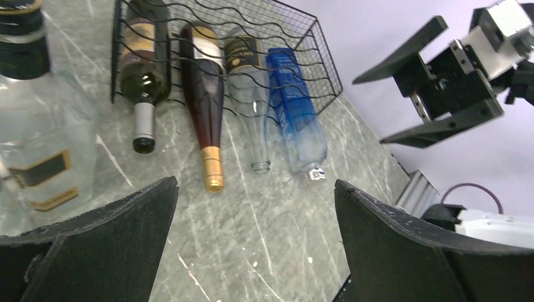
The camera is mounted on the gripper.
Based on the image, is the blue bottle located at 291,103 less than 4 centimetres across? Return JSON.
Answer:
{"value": false}
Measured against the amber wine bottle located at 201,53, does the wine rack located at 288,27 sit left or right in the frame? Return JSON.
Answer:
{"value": "right"}
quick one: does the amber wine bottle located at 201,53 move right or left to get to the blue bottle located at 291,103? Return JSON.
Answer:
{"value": "right"}
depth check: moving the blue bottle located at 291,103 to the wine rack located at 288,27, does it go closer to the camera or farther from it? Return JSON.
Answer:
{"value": "farther"}
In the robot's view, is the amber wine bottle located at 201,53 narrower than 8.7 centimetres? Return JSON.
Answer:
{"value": true}
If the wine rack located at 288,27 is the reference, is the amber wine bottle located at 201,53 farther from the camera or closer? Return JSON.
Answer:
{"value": "closer"}
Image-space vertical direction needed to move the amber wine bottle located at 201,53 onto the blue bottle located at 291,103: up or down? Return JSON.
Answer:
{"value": "down"}
